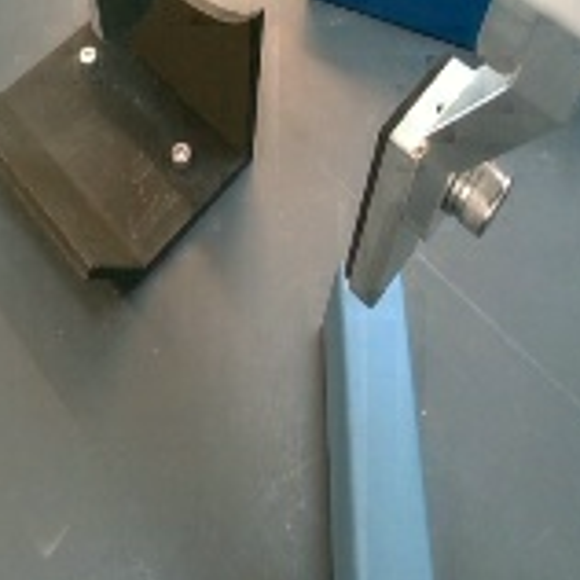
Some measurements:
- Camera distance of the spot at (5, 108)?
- Depth: 11.0 in.
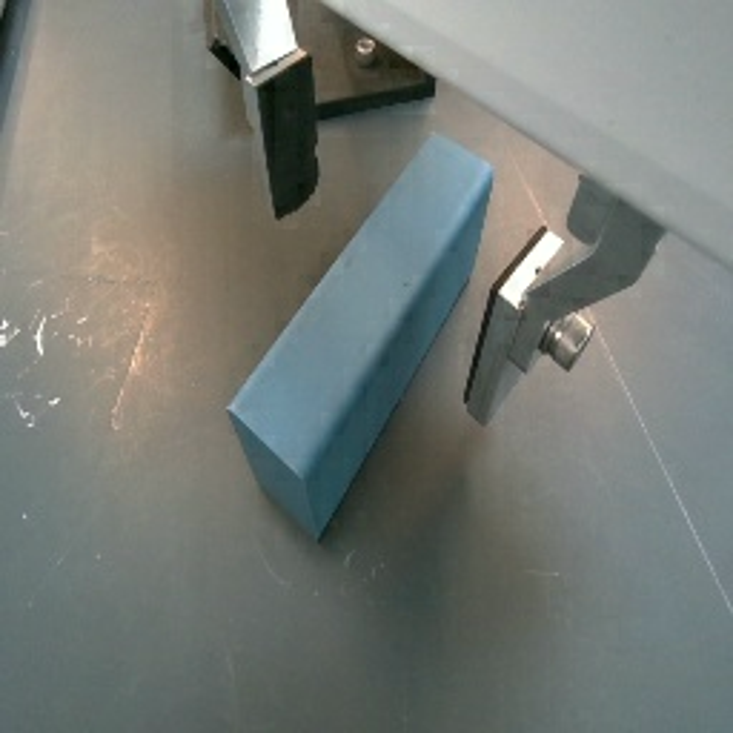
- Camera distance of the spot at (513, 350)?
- Depth: 4.7 in.
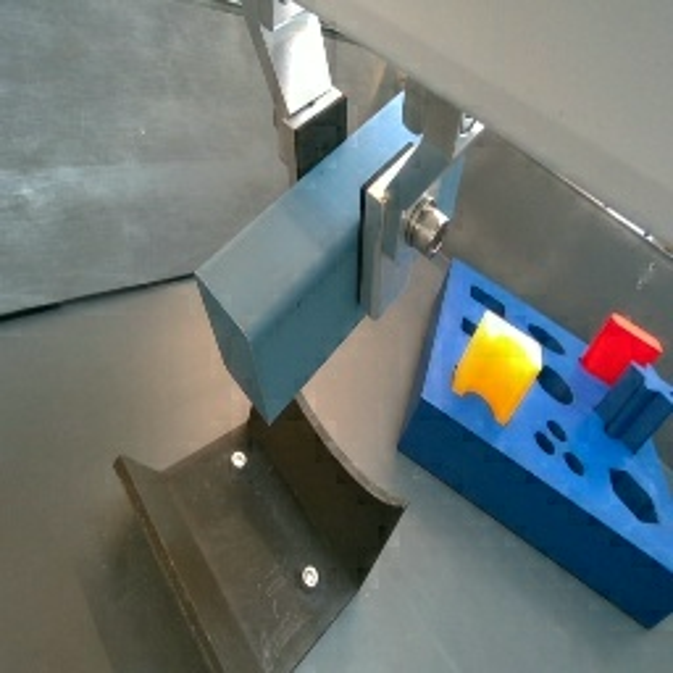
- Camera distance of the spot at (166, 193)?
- Depth: 15.1 in.
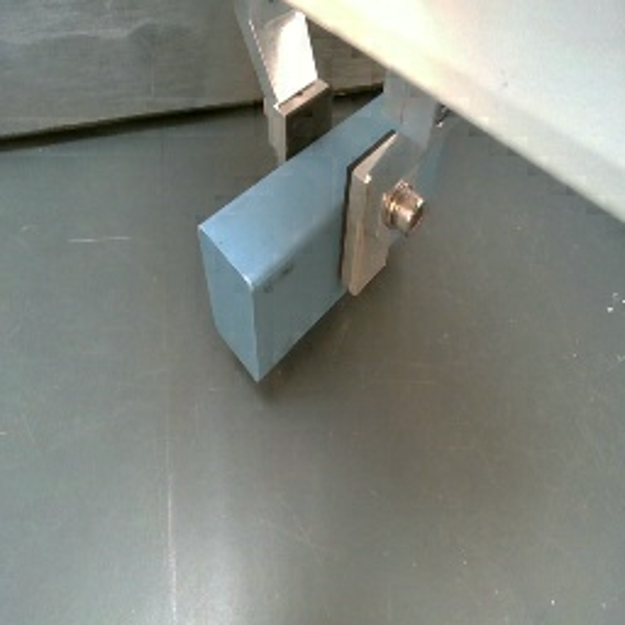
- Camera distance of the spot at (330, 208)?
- Depth: 5.1 in.
